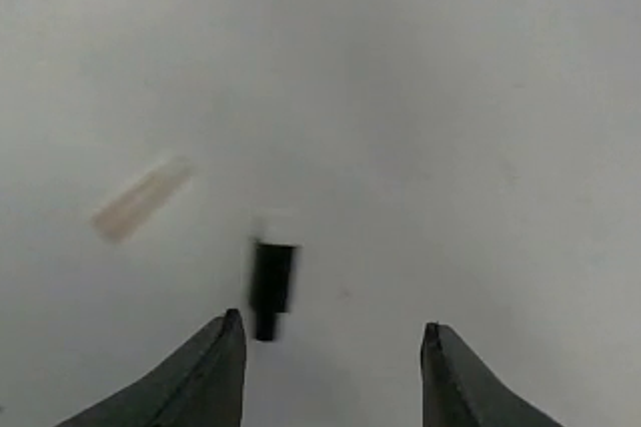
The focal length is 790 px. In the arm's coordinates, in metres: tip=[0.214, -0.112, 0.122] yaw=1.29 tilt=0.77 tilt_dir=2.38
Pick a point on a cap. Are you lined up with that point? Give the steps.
Cap: at (271, 285)
Going straight down, the gripper lands at: (200, 228)
Offset right in the image ≈ 0.021 m
Offset up in the image ≈ -0.019 m
Image right, in the arm's axes = (cos(yaw), sin(yaw)) = (cos(1.29), sin(1.29)) = (0.277, 0.961)
Image up, in the arm's axes = (-sin(yaw), cos(yaw)) = (-0.961, 0.277)
Move = offset right * image right + offset up * image up = 0.021 * (0.277, 0.961) + (-0.019) * (-0.961, 0.277) = (0.024, 0.015) m
New position = tip + move = (0.214, -0.112) + (0.024, 0.015) = (0.238, -0.097) m
Length of the move = sqrt(0.024^2 + 0.015^2) = 0.028 m
Lined up (within 0.02 m)? 0.028 >= 0.02, so no
